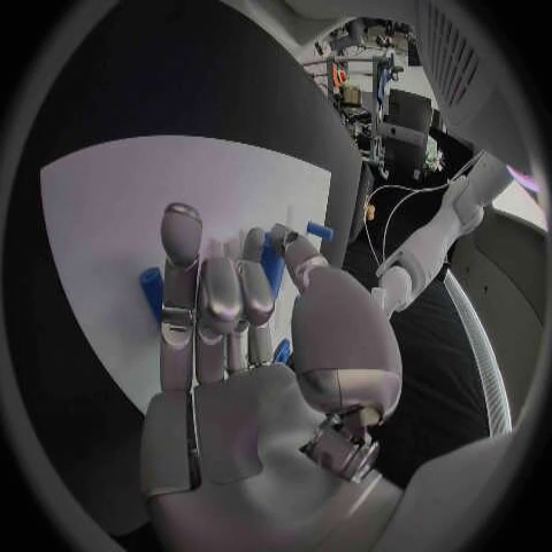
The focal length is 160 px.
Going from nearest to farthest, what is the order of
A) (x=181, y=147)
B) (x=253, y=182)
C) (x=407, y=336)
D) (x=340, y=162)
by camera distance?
(x=181, y=147)
(x=253, y=182)
(x=340, y=162)
(x=407, y=336)

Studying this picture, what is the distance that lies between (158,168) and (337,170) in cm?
37.7

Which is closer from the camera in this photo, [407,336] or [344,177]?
[344,177]

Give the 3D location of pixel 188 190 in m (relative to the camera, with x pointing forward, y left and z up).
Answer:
(0.096, 0.060, 0.050)

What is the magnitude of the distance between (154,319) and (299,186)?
214 millimetres

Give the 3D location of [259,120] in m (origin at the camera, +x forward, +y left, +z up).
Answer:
(0.124, 0.012, 0.123)

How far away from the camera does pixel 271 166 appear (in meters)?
0.15

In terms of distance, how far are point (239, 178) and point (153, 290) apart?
102 millimetres

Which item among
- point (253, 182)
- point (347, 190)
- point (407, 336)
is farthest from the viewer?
point (407, 336)

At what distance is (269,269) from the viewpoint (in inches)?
6.02

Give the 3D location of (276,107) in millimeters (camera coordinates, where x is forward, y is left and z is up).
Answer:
(133, -6, 149)

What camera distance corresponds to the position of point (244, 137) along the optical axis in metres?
0.12

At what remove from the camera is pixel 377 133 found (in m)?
0.81

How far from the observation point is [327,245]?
41.1 cm

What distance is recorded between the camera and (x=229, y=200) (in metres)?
0.13

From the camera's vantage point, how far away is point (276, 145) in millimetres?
153

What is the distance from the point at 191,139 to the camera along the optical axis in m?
0.09

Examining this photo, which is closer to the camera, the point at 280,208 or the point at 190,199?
the point at 190,199

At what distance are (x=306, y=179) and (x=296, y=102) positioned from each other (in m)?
0.09

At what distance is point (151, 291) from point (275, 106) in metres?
0.18

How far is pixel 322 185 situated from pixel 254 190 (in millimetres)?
185

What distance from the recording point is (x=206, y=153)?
0.10 metres

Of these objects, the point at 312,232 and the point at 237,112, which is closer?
the point at 237,112
